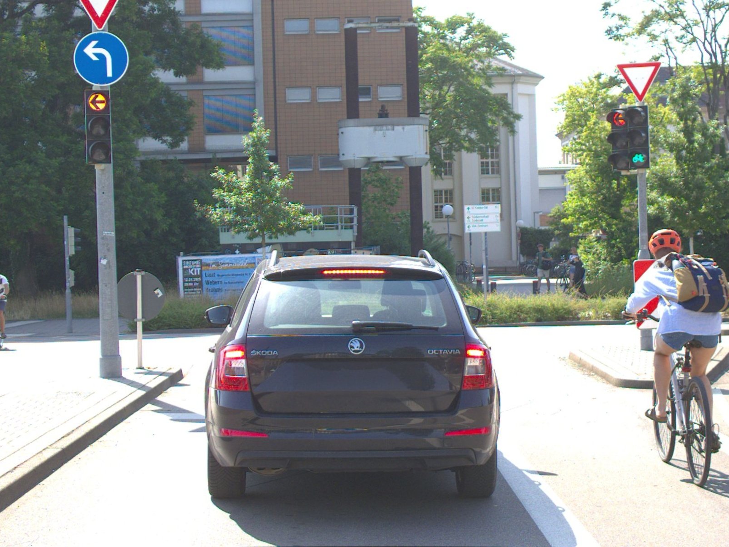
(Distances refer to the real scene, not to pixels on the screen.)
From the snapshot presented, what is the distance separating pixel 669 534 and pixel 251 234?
156 ft

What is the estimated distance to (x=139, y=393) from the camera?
600 inches

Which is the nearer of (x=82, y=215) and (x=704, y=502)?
(x=704, y=502)

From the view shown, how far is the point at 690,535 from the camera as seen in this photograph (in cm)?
827

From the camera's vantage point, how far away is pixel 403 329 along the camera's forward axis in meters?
8.52

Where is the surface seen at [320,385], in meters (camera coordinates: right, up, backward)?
(-0.24, -0.61, -8.48)

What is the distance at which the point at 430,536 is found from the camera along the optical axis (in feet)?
27.2

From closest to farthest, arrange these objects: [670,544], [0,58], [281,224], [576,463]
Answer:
1. [670,544]
2. [576,463]
3. [281,224]
4. [0,58]

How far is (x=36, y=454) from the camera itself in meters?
10.8

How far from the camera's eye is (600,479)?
10436mm

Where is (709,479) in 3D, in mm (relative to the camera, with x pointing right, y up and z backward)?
(2180, -1297, -9878)

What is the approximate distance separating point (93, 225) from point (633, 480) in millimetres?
47778

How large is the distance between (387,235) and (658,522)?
56.2 metres

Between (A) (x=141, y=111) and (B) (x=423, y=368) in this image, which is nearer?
(B) (x=423, y=368)

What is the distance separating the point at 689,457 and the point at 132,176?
1889 inches

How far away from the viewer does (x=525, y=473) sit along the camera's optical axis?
10.7m

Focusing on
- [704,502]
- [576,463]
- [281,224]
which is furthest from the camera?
[281,224]

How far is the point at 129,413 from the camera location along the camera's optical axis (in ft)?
44.3

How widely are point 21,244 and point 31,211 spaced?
5.12 m

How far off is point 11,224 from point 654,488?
47311 millimetres

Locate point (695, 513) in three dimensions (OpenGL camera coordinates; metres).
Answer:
(1.93, -1.38, -9.09)

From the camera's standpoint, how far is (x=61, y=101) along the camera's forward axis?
63.9 m

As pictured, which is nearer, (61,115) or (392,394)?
(392,394)
